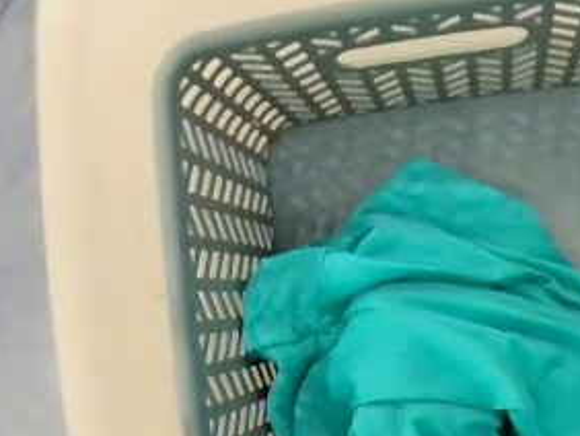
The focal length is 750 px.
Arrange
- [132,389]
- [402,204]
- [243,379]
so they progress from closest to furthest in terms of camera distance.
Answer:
[243,379]
[402,204]
[132,389]

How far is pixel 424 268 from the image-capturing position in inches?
12.57

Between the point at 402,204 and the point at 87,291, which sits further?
the point at 87,291

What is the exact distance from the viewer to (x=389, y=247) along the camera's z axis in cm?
33.2

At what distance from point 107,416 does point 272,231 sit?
0.501ft

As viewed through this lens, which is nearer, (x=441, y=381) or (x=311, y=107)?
(x=441, y=381)

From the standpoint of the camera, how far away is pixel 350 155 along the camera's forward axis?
402mm

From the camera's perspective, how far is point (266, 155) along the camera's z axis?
1.345 feet

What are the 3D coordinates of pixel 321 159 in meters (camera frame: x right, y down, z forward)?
(0.017, -0.032, 0.406)

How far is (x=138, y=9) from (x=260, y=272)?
0.682ft

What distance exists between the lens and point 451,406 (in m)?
0.293

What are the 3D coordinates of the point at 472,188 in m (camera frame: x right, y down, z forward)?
(0.091, -0.015, 0.366)

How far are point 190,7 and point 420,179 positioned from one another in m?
0.181

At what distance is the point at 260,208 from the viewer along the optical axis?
391mm

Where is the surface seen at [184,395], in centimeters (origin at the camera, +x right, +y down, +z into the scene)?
(-4.2, 6.9, 28.6)

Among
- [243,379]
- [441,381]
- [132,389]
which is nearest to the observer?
[441,381]

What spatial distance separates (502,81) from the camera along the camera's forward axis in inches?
14.25

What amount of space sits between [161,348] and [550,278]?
222 millimetres

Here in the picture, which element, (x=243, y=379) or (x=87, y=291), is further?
(x=87, y=291)

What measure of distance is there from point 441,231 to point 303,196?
3.48 inches

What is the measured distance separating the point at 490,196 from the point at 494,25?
0.326ft

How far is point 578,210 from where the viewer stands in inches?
14.44

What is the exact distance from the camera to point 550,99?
14.77 inches
